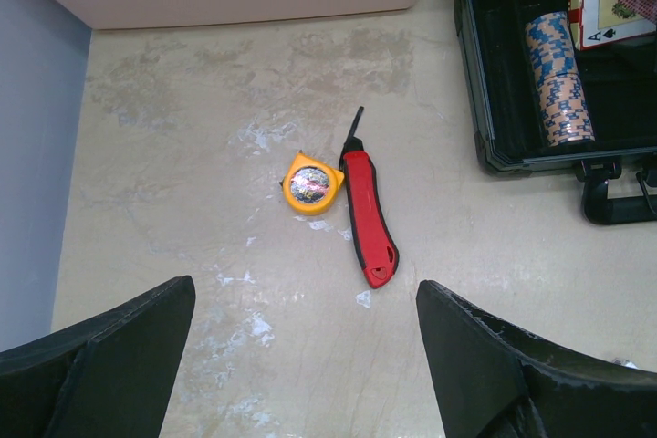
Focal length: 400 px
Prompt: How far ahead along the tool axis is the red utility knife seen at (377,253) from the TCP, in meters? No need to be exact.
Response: 0.15m

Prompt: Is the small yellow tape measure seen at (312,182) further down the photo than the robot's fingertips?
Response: nope

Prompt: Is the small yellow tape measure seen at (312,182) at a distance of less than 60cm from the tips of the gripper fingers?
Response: yep

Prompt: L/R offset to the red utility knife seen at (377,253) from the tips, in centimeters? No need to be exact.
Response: right by 6cm

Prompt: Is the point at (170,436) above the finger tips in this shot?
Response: nope

